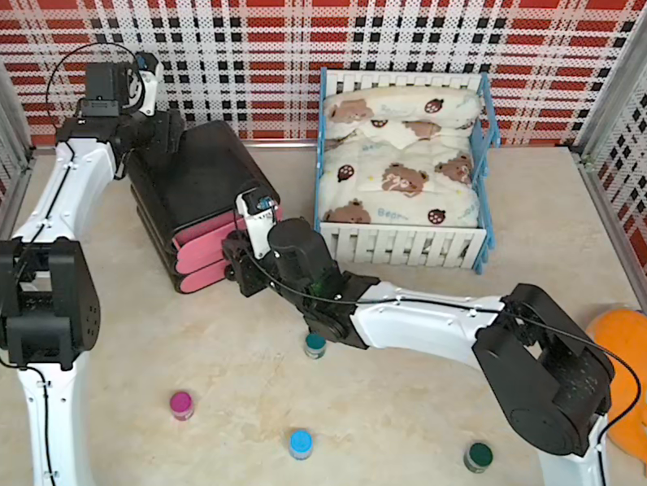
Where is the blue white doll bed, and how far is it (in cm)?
(406, 160), 108.5 cm
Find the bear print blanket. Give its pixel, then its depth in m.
(393, 154), 1.103 m
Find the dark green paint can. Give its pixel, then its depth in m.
(479, 457), 0.818 m
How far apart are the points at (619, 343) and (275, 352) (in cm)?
50.8
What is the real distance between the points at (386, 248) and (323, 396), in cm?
27.1
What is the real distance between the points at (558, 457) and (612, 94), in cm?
84.4
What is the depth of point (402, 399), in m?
0.909
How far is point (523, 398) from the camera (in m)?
0.510
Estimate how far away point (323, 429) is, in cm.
87.0
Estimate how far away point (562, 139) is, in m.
1.260
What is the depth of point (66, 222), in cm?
62.5
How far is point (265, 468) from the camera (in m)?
0.840
